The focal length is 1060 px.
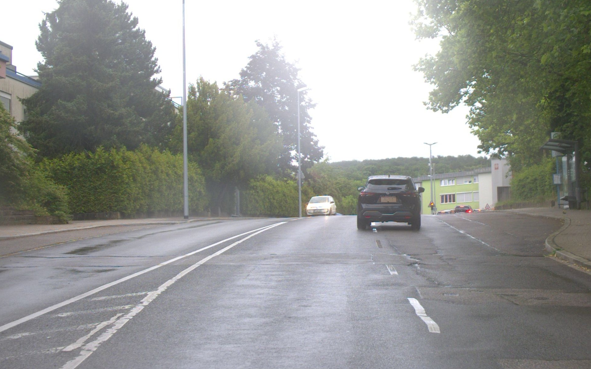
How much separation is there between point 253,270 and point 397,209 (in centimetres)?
1304

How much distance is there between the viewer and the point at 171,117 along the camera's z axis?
196 feet

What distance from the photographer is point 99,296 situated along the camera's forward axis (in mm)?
13686

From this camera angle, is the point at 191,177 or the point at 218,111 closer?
the point at 191,177

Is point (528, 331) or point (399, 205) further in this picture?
point (399, 205)

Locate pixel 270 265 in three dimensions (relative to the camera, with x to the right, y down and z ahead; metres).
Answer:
(-0.45, 1.41, 18.62)

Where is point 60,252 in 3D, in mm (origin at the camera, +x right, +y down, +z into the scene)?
(-4914, 1411, 22087)

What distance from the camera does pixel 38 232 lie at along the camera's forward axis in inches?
1141

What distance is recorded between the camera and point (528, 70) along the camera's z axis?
41.4m

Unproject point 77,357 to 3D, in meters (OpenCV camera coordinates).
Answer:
(-1.83, 1.44, 8.85)

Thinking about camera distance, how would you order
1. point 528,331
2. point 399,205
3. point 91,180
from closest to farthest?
1. point 528,331
2. point 399,205
3. point 91,180

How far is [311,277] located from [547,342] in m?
6.42

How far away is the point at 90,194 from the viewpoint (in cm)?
4450

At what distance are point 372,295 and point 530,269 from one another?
202 inches

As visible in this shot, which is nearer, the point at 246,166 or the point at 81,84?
the point at 81,84

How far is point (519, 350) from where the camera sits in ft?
30.9

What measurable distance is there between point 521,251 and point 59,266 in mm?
9215

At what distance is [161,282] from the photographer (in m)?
15.3

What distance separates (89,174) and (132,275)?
95.0 ft

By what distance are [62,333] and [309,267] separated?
779 centimetres

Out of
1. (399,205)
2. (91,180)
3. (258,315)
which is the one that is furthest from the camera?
(91,180)

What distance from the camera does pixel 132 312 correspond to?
11963mm

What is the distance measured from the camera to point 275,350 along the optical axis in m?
9.25
